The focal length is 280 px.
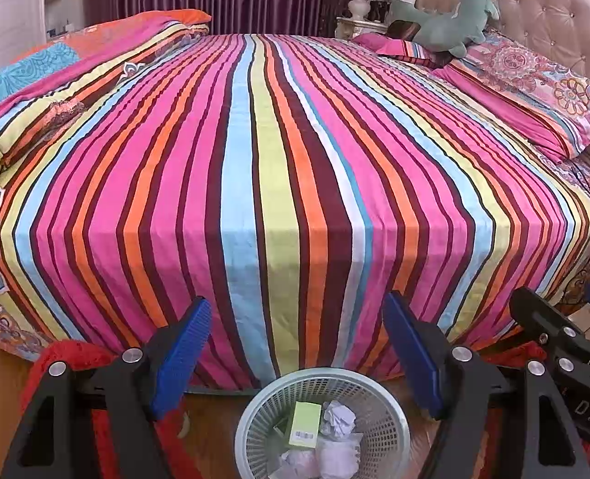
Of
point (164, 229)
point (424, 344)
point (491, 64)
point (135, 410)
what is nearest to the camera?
point (135, 410)

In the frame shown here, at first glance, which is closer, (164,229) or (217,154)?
(164,229)

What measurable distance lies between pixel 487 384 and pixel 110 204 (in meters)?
0.325

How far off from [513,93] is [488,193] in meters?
0.571

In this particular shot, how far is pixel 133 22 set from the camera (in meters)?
0.679

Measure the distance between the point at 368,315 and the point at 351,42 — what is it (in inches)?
62.07

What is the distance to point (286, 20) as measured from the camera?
2.619 m

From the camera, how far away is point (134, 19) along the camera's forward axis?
0.696 meters

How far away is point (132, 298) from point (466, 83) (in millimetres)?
1051

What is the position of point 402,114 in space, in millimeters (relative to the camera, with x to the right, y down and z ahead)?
(200, -231, 465)

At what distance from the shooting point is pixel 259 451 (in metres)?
0.377

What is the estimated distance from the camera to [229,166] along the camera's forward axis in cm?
29.6

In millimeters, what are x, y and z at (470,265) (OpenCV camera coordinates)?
(215, 33, 302)

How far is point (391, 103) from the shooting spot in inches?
19.96

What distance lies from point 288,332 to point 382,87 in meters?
0.578

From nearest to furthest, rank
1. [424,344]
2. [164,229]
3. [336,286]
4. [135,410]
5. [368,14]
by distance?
[135,410]
[424,344]
[164,229]
[336,286]
[368,14]

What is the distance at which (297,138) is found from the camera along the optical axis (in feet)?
1.149

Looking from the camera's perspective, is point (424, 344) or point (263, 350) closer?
point (424, 344)

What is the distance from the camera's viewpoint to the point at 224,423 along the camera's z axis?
0.554m

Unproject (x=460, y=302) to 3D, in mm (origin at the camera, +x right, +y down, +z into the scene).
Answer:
(233, 91, 348)

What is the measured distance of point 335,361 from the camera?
399mm

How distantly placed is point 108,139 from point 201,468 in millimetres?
682

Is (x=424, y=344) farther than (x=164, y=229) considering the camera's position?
No
